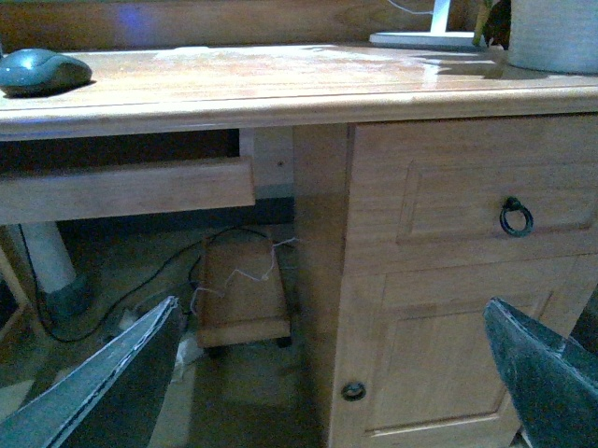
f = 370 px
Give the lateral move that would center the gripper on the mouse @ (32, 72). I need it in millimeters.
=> left by 267 millimeters
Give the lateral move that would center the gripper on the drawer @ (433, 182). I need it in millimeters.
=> right by 136 millimeters
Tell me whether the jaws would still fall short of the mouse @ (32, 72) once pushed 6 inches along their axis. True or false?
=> true
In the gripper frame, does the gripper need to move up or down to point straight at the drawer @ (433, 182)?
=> down
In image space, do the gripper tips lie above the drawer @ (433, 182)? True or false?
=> false
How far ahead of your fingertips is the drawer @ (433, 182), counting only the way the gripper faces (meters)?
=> 0.30 meters
